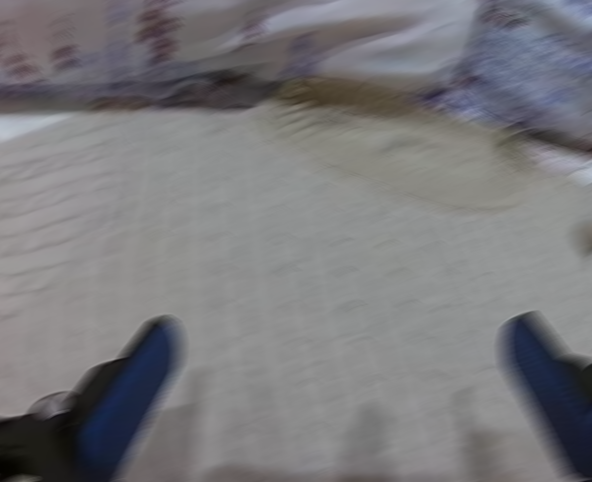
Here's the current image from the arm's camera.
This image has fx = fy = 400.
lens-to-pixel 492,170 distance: 281 millimetres.
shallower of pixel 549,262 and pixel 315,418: Pixel 315,418.
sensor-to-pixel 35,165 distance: 186 millimetres.
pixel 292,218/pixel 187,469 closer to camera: Pixel 187,469.
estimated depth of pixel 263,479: 125 millimetres.
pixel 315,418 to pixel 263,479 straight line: 33 millimetres.
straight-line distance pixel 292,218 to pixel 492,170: 179 millimetres.
